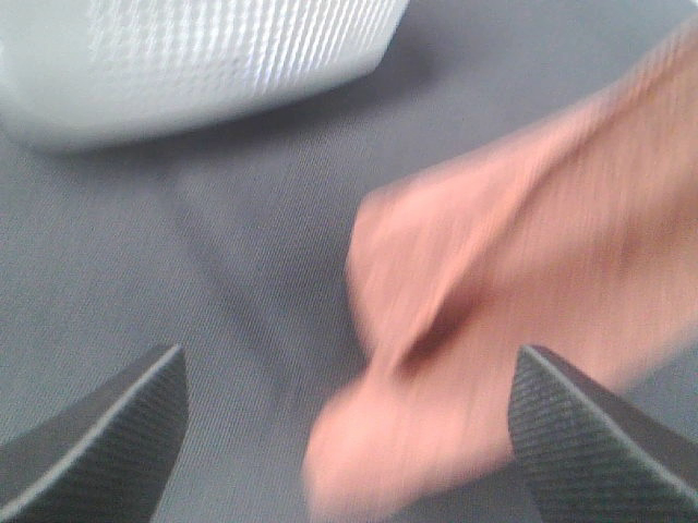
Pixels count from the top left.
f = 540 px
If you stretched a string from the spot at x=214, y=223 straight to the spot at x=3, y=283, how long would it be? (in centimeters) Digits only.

11.5

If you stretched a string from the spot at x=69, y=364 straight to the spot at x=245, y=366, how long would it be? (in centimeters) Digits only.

8.9

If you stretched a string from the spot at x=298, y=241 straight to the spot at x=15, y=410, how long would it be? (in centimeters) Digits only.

17.8

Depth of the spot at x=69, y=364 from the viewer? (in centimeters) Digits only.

27.8

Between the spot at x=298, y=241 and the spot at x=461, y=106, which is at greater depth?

spot at x=461, y=106

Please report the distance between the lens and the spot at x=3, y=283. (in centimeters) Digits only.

28.2

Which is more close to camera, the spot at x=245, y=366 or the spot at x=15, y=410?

spot at x=15, y=410

